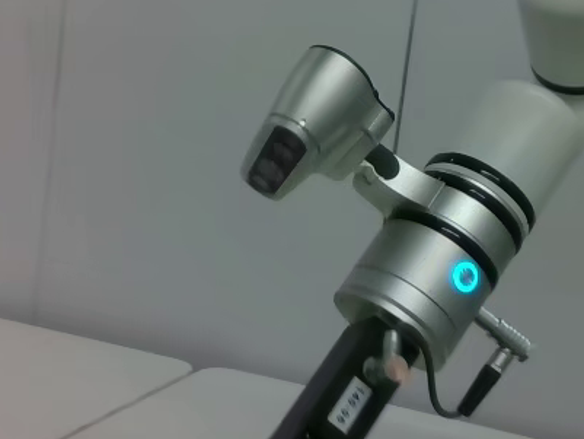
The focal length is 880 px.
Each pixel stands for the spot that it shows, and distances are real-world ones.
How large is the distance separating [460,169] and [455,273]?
6.3 cm

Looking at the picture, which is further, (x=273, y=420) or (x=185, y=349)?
(x=185, y=349)

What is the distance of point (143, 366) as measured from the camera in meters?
0.884

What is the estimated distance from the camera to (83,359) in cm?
88.1

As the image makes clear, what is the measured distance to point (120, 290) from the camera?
3.180 feet

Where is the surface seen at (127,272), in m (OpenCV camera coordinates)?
(-0.178, 0.057, 0.964)

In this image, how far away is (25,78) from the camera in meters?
0.980

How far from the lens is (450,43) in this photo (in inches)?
32.89

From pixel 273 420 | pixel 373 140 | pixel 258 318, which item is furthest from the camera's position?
pixel 258 318

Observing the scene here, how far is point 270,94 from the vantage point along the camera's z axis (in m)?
0.897

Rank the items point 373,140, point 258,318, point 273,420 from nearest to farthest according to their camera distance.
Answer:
point 373,140
point 273,420
point 258,318

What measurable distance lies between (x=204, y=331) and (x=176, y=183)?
16.0 centimetres

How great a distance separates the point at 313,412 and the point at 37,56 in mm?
678

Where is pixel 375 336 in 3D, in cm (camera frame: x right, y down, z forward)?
(4.1, 5.8, 44.1)

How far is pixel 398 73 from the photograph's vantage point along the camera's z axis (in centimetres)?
85.3

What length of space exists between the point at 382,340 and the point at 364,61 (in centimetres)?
47.6

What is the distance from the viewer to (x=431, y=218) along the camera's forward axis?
0.470 meters

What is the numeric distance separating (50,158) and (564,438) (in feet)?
1.975

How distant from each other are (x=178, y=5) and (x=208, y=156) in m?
0.160

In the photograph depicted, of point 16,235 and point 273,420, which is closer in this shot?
point 273,420

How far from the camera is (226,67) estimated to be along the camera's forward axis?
2.982ft

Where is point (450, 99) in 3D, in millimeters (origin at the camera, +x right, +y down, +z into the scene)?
(151, -114, 840)
